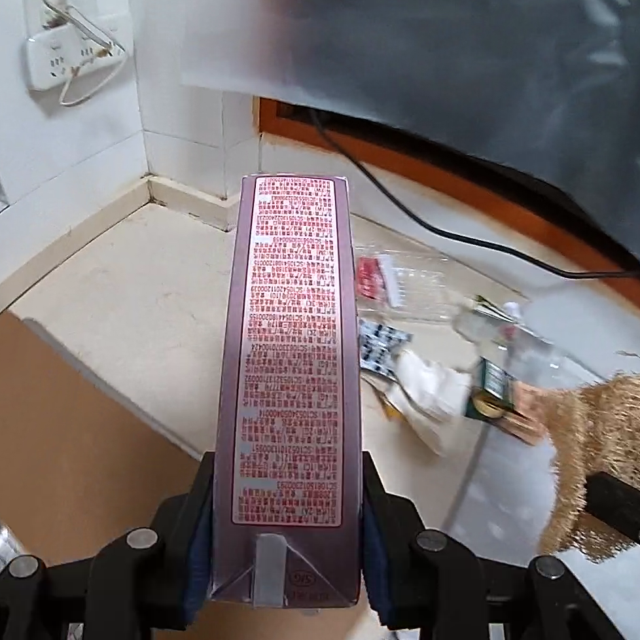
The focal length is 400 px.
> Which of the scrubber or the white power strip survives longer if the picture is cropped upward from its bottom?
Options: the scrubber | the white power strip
the white power strip
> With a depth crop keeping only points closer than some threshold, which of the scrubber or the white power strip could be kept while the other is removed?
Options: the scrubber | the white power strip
the scrubber
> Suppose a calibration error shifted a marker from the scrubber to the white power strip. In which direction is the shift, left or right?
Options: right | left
left
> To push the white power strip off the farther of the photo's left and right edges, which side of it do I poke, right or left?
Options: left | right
left
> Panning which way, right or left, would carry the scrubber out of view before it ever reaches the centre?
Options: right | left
left
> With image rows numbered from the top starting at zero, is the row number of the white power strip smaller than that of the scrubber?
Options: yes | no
yes
